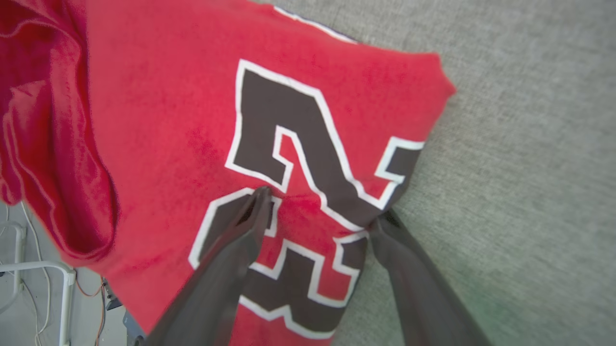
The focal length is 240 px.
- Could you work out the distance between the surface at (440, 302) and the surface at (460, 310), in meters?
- 0.005 m
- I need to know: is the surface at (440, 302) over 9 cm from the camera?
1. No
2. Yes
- 1
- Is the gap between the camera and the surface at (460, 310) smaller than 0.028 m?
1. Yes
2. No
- 2
